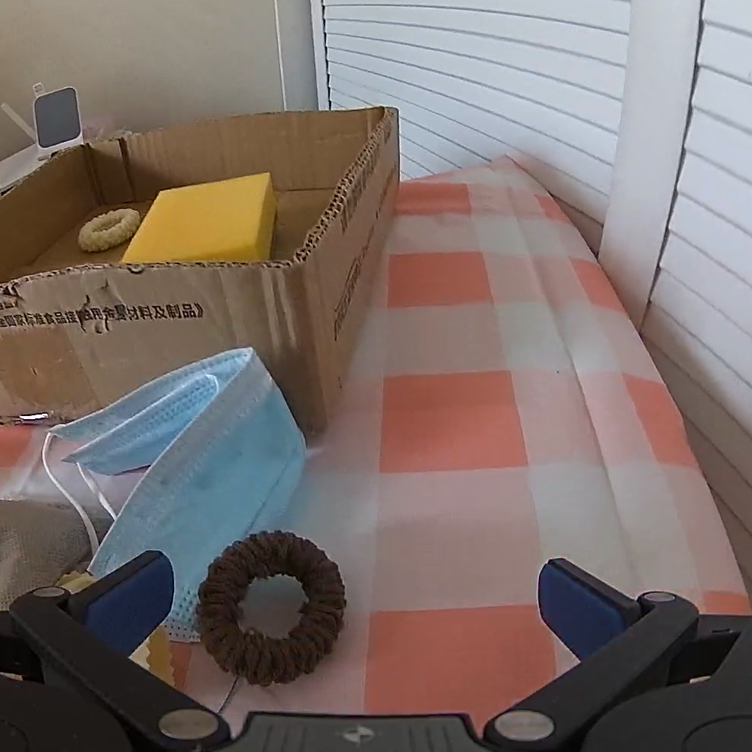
Prompt: Imagine walking toward the camera from a point far beyond both objects along its line of sight. Which would you reach first, the yellow sponge or the blue face mask?
Response: the yellow sponge

Prompt: If every pixel's x were replaced by width minus x, which side would the yellow sponge land on, left or right?
Response: right

Prompt: If someone denied that the yellow sponge is farther from the camera than the brown scrunchie, would they be wrong or right?
Response: wrong

